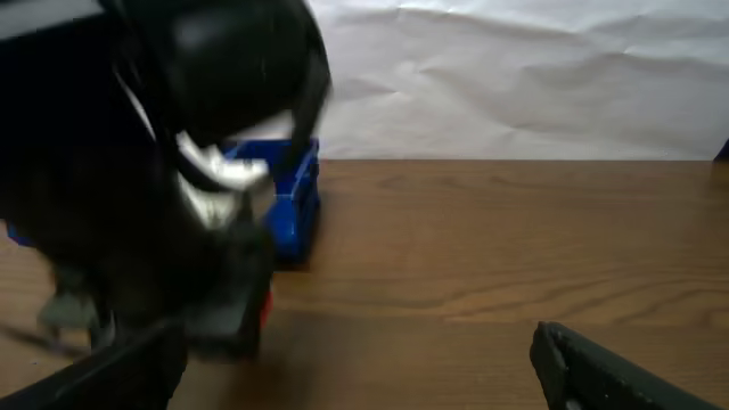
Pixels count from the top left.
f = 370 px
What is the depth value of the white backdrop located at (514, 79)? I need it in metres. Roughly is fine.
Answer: 0.53 metres
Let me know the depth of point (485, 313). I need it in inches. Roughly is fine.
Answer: 13 inches
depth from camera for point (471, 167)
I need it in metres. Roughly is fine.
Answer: 0.59 metres
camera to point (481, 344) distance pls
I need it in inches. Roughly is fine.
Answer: 12 inches
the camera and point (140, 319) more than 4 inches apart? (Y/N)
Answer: Y
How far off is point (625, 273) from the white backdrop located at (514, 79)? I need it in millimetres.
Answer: 300 millimetres
